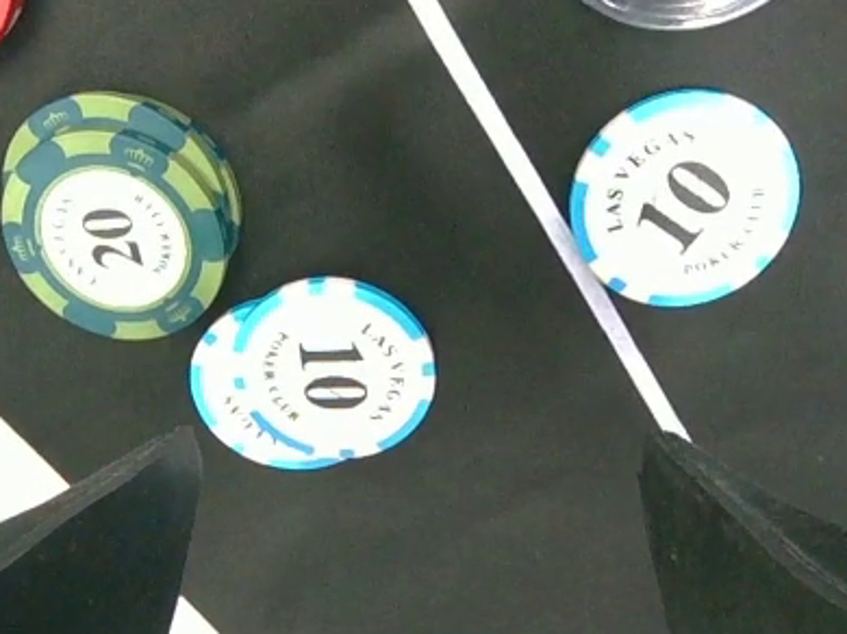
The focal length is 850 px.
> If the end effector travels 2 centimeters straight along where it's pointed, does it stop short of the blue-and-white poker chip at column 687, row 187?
Yes
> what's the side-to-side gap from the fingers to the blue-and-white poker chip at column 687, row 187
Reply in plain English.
Looks like 4.8 centimeters right.
